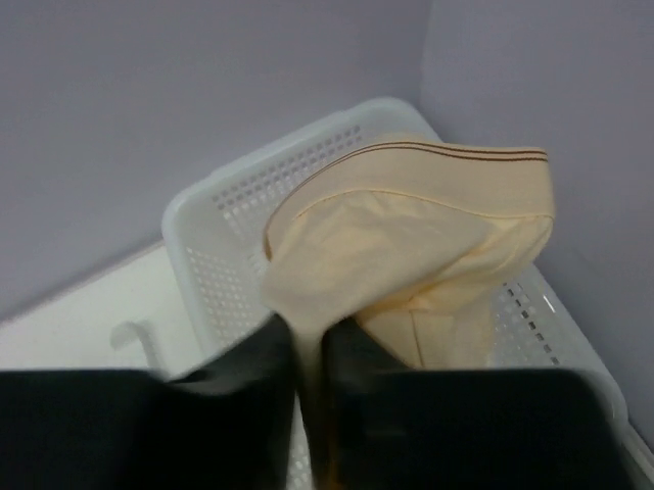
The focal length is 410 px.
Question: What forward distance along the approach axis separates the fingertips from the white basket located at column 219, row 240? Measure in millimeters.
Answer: The forward offset of the white basket located at column 219, row 240 from the gripper's fingertips along the gripper's axis is 182 millimeters.

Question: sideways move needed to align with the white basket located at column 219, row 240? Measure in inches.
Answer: In the left-right direction, the white basket located at column 219, row 240 is displaced from the claw by 4.0 inches left.

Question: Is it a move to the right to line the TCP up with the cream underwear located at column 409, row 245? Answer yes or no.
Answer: yes

